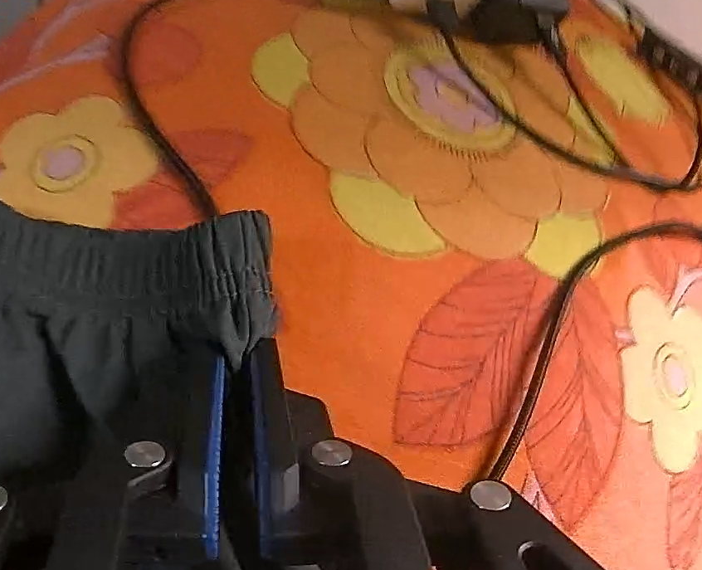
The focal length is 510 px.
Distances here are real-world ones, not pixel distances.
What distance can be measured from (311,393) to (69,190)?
0.094m

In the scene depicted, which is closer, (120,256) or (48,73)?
(120,256)

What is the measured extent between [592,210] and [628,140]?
0.059 m

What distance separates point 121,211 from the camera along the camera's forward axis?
5.36 inches

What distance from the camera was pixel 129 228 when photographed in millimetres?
135

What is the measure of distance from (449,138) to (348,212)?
52 mm

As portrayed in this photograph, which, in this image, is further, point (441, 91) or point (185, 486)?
point (441, 91)

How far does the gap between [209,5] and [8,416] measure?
175 millimetres

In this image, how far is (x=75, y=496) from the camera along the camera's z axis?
0.196 feet

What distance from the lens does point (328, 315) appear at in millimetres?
136

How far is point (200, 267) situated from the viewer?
0.120 m

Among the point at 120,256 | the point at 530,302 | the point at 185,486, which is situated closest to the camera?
the point at 185,486

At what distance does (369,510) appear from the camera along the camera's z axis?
0.068 meters

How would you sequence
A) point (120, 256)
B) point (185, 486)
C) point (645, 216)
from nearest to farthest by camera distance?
point (185, 486) → point (120, 256) → point (645, 216)

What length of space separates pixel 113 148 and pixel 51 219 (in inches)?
1.24

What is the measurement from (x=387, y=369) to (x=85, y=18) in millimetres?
182

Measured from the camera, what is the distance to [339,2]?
19.9cm

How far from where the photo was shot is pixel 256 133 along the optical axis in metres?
0.157

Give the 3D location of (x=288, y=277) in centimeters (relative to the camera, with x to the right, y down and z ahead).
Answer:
(-1.7, -0.2, 14.0)

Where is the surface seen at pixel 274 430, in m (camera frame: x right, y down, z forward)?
(-0.012, 0.025, 0.084)

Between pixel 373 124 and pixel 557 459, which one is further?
pixel 373 124

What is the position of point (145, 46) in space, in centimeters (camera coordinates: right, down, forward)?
(-7.6, -9.1, 16.7)

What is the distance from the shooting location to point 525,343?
0.472 ft
